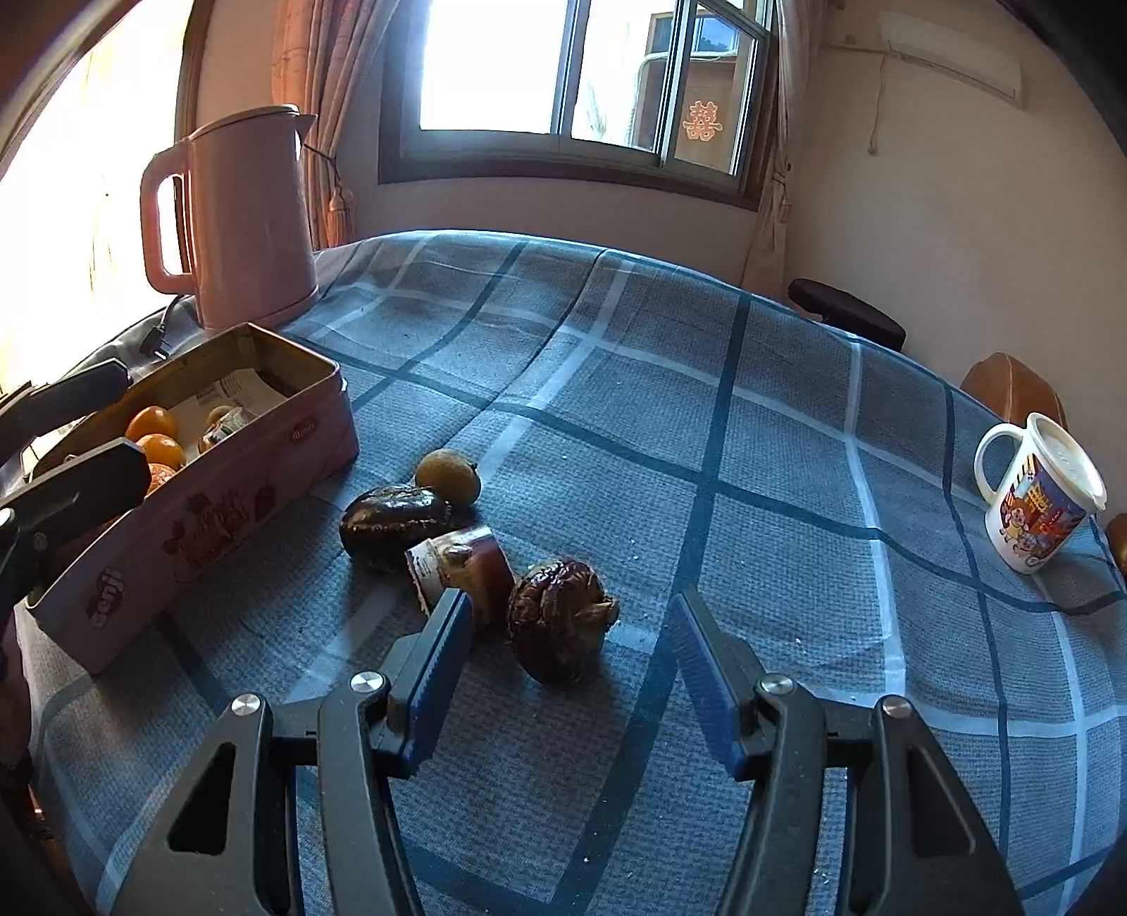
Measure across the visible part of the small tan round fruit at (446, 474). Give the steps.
Actual size: about 3.0 cm
Opposite edges: (423, 457), (478, 498)
Size in pixels = sqrt((478 - 423)^2 + (498 - 457)^2) = 69 px
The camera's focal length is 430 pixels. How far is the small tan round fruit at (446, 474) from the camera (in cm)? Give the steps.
Depth = focal length * actual size / size in pixels = 430 * 3.0 / 69 = 18.7 cm
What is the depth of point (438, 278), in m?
0.35
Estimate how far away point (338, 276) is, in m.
0.39
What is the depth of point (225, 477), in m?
0.14
